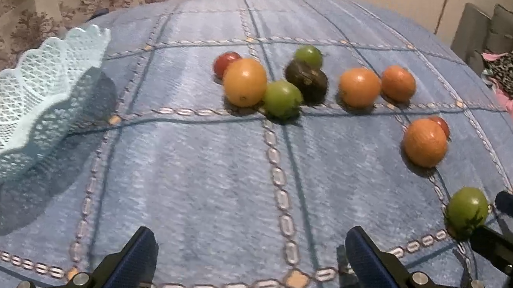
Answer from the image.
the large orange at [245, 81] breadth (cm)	3.3
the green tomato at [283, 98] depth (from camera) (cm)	16.3
